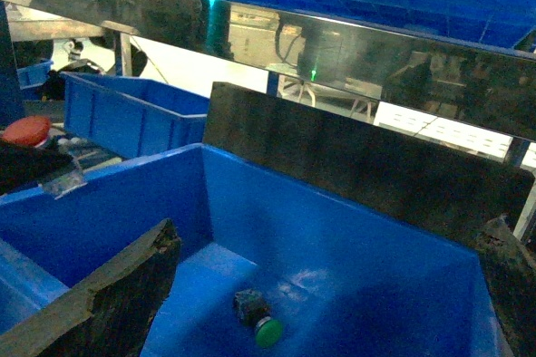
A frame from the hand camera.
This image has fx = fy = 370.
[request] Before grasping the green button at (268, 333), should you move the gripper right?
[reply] no
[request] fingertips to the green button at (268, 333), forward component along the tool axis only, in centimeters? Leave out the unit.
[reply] 19.6
